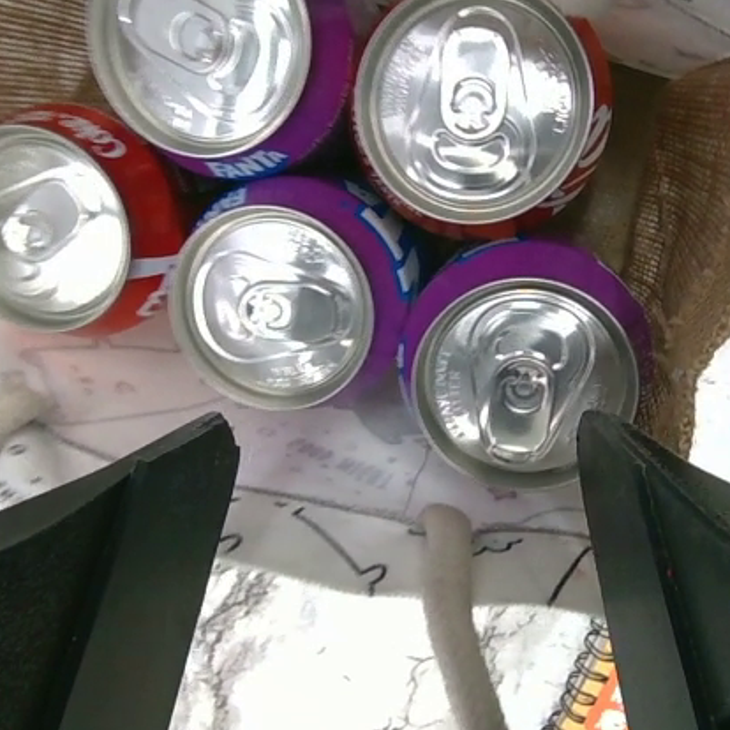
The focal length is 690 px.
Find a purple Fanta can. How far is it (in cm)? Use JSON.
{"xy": [528, 335], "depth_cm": 16.3}
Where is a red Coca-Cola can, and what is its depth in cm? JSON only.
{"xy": [485, 85], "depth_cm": 15.5}
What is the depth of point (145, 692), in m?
0.104
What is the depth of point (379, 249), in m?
0.175
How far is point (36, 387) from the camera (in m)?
0.185
